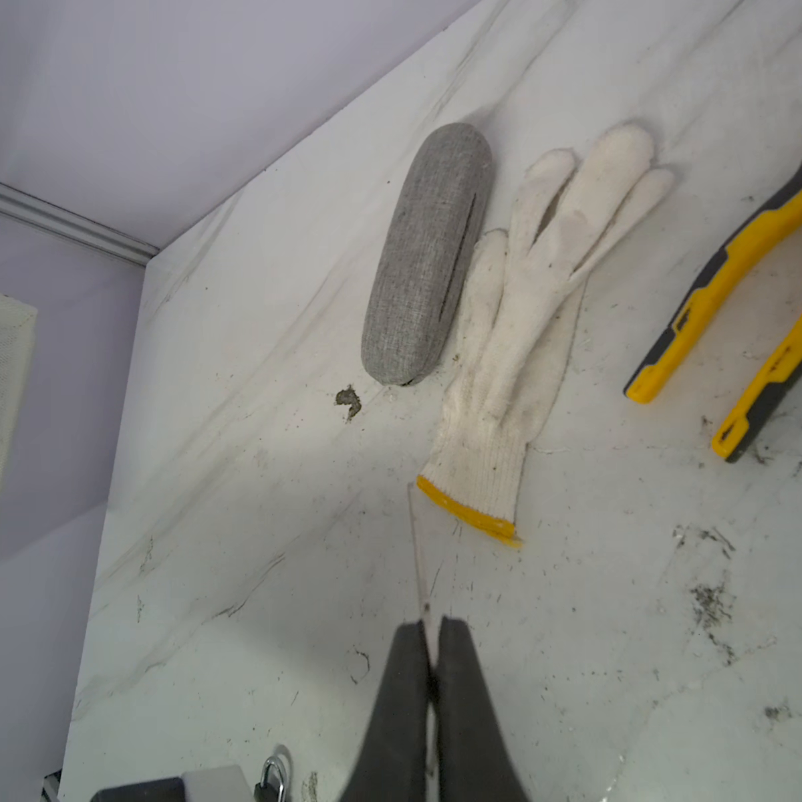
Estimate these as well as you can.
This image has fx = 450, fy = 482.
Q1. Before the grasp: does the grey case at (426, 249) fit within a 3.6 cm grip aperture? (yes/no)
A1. No.

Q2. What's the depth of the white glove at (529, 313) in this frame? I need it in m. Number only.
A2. 0.231

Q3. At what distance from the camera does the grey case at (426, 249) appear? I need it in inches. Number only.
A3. 10.6

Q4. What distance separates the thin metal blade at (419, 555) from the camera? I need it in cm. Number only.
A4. 27.4

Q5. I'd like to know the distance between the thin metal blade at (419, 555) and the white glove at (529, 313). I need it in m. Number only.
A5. 0.150

